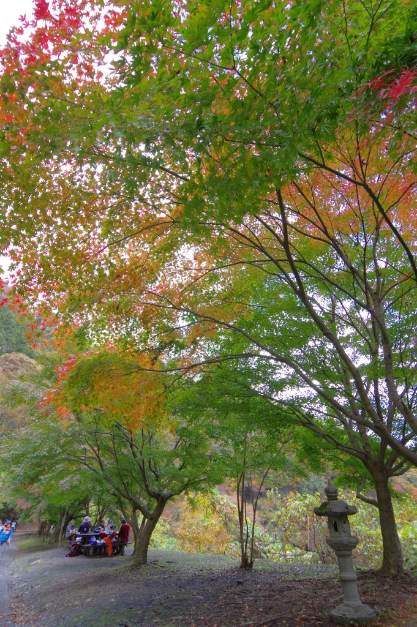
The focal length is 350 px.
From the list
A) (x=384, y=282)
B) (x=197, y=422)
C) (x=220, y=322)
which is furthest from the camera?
(x=197, y=422)

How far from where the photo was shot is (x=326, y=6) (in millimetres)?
2496

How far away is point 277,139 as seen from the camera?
2834 millimetres

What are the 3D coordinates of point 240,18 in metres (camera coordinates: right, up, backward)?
(0.24, 2.25, -2.68)

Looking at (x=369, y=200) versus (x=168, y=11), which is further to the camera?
(x=369, y=200)

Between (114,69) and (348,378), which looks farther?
(348,378)

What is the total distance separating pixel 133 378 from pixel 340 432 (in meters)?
4.59

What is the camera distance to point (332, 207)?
5523mm

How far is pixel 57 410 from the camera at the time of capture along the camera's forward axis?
7230mm

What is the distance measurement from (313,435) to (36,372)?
31.1ft

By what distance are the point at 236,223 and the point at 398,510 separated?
12141 mm

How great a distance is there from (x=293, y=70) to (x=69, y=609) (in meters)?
8.61

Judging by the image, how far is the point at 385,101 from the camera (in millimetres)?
2641

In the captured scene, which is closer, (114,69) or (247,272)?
(114,69)

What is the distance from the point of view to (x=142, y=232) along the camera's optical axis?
17.0 ft

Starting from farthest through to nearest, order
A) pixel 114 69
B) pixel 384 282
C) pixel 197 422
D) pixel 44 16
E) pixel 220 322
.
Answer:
pixel 197 422
pixel 384 282
pixel 220 322
pixel 44 16
pixel 114 69

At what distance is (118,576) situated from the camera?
878 centimetres

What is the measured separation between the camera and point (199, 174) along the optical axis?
3.17 m

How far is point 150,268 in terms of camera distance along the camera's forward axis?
17.7 feet

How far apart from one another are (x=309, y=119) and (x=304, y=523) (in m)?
12.5

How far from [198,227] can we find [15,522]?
30.4 metres

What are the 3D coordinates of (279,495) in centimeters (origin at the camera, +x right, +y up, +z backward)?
(309, -791, -1533)

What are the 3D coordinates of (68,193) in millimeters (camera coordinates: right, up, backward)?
(-1657, 1421, -4188)
